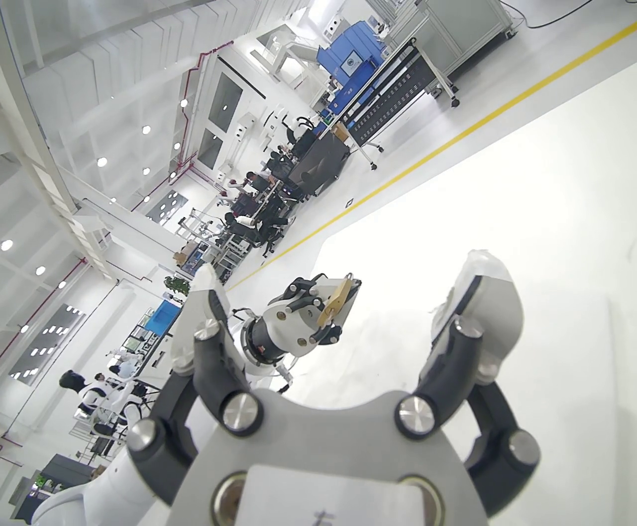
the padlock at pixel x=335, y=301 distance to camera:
22.7 cm.
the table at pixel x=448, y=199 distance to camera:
43.9 cm.
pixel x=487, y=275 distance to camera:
7.9 cm.
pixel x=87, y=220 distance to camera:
363.7 cm.
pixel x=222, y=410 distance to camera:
6.4 cm.
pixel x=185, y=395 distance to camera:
7.8 cm.
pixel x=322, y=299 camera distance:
26.0 cm.
